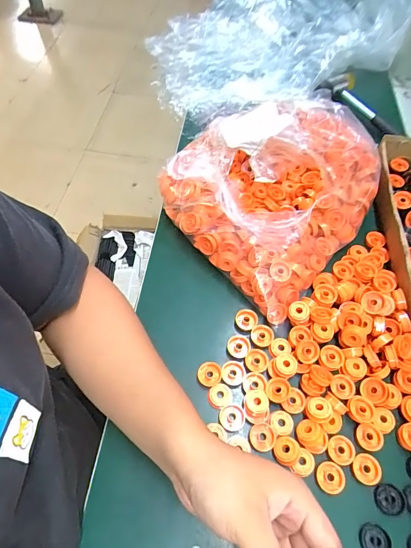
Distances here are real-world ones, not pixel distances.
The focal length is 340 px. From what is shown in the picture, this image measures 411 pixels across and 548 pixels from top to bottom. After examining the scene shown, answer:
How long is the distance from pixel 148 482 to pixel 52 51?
8.723 ft

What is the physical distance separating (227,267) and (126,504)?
263mm

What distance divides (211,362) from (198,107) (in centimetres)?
42.0

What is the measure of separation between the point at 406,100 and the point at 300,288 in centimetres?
49.6

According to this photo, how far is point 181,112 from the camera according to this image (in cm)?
56.6

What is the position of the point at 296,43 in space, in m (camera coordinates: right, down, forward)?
(0.170, -0.428, 0.640)

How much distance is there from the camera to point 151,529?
30.7cm

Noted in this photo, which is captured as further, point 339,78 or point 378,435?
point 339,78

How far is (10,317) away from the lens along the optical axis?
0.801 ft

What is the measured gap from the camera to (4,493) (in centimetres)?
23.2

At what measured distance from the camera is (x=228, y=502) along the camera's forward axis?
0.23 m

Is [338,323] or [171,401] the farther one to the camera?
[338,323]

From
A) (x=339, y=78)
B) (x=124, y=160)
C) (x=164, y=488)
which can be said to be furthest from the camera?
(x=124, y=160)

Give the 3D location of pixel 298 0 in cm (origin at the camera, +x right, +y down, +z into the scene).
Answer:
(18.1, -53.1, 66.9)

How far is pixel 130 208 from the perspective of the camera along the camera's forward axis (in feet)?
5.36

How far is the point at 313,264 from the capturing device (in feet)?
1.41

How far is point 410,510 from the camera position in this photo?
1.052 feet

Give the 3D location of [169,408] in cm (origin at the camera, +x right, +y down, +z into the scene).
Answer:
(-2.9, 11.1, 28.4)

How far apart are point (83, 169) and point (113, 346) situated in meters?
1.60

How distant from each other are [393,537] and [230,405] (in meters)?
0.18

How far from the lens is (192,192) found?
438 millimetres

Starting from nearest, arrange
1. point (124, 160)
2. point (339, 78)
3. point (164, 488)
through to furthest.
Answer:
point (164, 488), point (339, 78), point (124, 160)

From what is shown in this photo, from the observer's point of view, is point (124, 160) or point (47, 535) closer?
point (47, 535)
